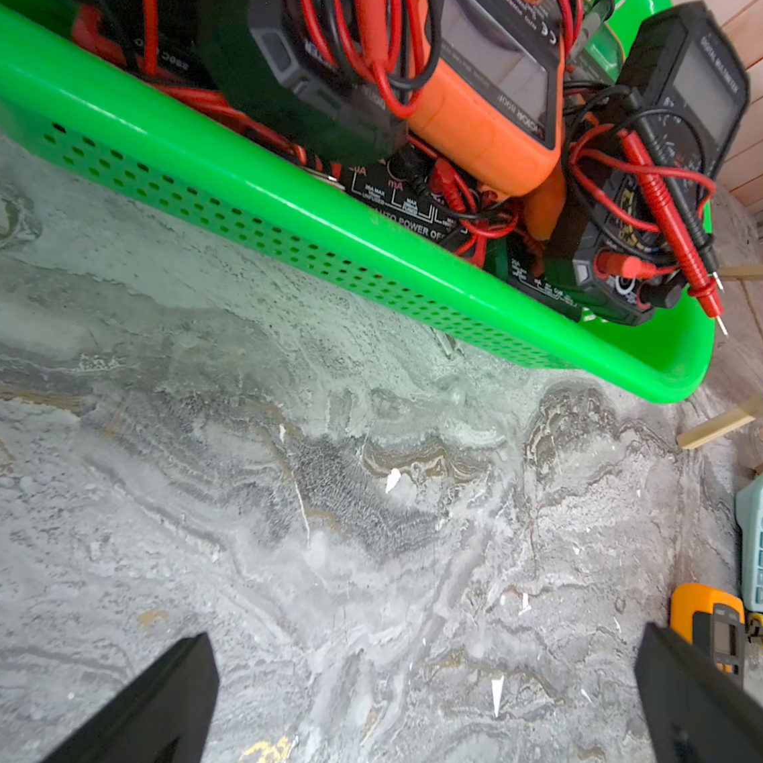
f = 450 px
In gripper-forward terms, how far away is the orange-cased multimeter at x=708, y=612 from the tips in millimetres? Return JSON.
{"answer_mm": 181}
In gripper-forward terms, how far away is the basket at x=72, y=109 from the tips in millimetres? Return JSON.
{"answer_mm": 44}
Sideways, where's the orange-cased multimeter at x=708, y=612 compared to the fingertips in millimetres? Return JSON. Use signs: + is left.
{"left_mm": -222}
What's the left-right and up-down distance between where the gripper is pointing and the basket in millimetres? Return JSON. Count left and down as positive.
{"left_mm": 72, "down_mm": -95}
